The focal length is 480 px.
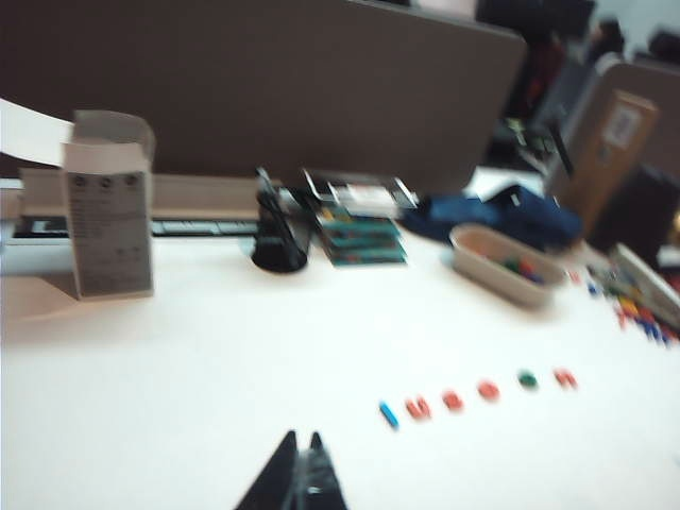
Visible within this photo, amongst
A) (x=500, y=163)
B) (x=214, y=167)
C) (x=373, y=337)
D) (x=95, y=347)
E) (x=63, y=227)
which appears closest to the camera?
(x=95, y=347)

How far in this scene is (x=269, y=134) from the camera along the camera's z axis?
782 mm

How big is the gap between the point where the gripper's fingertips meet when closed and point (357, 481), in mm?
374

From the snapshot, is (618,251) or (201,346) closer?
(201,346)

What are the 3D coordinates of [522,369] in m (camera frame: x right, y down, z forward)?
(0.218, 0.142, 0.609)

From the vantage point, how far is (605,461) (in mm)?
509

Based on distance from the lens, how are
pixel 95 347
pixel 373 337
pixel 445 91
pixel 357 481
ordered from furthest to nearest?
pixel 445 91 → pixel 373 337 → pixel 95 347 → pixel 357 481

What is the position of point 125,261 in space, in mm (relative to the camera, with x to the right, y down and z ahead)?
(-251, 6, 544)

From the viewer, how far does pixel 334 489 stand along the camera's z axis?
82 mm

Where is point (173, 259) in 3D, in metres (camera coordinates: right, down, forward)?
(-0.237, 0.005, 0.652)

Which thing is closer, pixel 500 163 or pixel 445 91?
pixel 445 91

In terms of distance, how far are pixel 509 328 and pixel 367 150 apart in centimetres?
39.6

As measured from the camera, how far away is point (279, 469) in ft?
0.277

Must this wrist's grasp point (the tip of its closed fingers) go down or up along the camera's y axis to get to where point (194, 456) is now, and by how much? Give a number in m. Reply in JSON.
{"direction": "down", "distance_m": 0.135}

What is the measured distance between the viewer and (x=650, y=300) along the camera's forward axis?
803 millimetres

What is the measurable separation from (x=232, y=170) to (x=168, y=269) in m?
0.234

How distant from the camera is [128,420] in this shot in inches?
17.16

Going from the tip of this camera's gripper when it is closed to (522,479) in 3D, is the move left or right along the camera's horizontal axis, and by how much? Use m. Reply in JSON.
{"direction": "right", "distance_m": 0.176}

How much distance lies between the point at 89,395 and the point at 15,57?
45.6 cm

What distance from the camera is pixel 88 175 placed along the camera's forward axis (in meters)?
0.474

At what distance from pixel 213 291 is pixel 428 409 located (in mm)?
299

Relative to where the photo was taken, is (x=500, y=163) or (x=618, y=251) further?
(x=500, y=163)

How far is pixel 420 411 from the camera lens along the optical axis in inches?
20.23

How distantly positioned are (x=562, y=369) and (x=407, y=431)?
25.9cm

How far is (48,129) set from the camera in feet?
1.680

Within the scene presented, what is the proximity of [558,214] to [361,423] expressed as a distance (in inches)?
22.14

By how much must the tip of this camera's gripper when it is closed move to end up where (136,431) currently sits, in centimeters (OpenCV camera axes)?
(-17.8, 11.7, 33.3)
